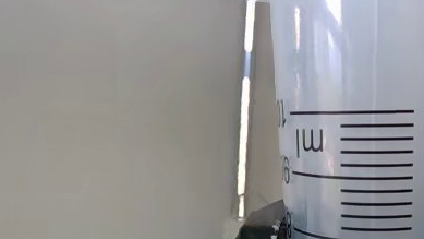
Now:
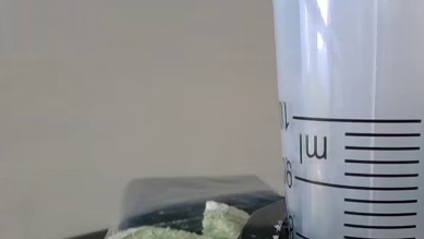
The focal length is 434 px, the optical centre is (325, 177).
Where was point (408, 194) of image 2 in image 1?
moved
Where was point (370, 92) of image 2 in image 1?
moved
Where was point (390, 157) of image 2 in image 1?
moved
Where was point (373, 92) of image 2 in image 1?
moved
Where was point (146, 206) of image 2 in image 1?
out of view
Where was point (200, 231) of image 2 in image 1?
out of view
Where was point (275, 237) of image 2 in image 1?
on the gripper
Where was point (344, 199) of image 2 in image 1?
moved
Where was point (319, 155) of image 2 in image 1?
moved
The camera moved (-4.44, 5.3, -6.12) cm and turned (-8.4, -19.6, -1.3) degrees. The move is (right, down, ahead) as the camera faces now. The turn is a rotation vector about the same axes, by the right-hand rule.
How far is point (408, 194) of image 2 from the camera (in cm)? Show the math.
Match in image 1: it moved, so can't triangulate
Depth by eye ≈ 7.0 cm
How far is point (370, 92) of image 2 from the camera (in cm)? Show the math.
Match in image 1: it moved, so can't triangulate
Depth by eye ≈ 6.7 cm
